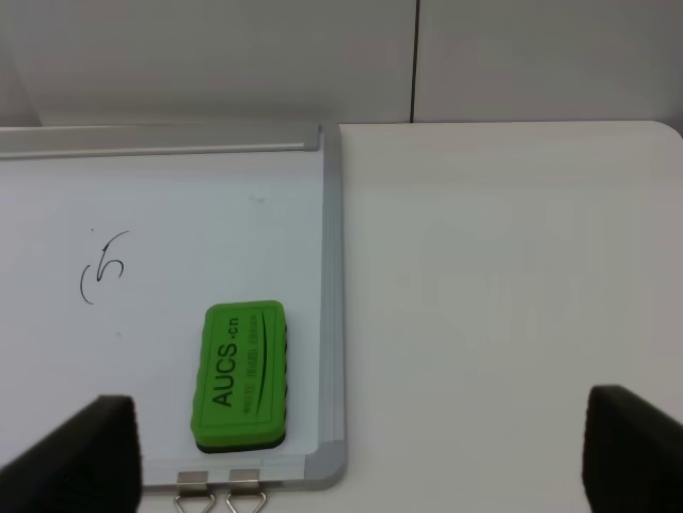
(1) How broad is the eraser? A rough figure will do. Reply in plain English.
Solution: A grasp on the eraser requires a jaw opening of about 58 mm.
